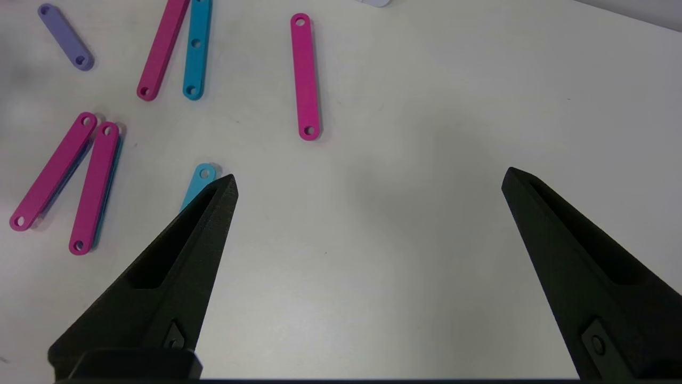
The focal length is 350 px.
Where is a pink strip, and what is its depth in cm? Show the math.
Position in the image: (74, 142)
Opposite edges: (16, 230), (93, 114)
Span in the image = sqrt((93 - 16)**2 + (230 - 114)**2) = 139 px
Real span ~ 13.0 cm
Depth = focal length * real span / span in the image = 350 * 13.0 / 139 = 32.7 cm
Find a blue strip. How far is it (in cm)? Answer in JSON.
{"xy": [200, 19], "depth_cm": 35.3}
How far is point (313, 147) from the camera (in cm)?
33.8
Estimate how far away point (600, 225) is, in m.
0.318
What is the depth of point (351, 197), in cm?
32.9
